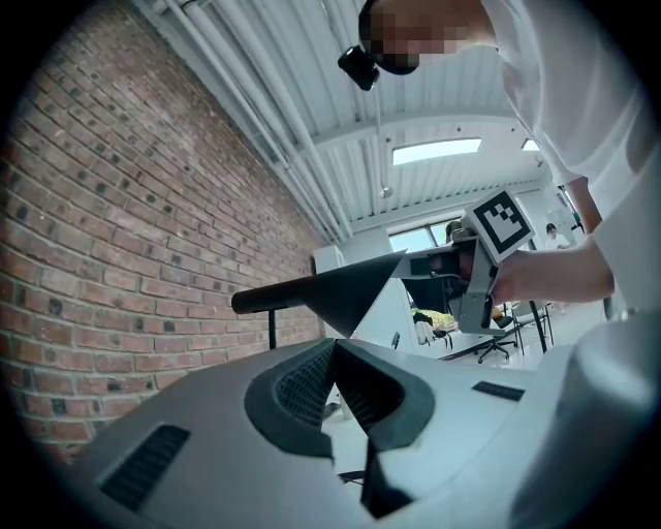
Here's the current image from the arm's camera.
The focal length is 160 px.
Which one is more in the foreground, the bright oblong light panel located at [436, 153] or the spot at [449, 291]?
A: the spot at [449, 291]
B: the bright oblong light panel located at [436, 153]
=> A
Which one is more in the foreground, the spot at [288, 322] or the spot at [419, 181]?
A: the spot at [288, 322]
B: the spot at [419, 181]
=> A
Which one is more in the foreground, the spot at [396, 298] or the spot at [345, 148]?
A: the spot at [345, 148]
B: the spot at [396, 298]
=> A
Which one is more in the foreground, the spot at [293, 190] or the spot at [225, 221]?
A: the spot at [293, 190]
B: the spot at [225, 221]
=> B
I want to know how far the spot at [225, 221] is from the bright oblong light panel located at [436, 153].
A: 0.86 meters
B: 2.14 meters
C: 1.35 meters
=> B
